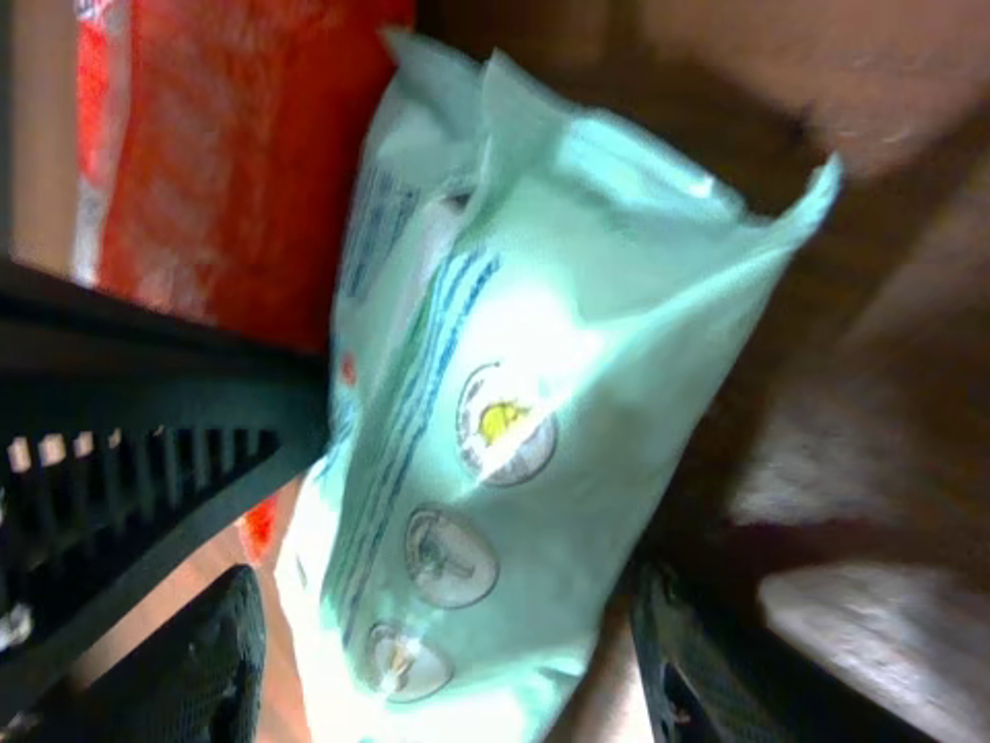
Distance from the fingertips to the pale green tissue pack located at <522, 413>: 3.7 cm.
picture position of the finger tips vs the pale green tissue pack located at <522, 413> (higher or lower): Lower.
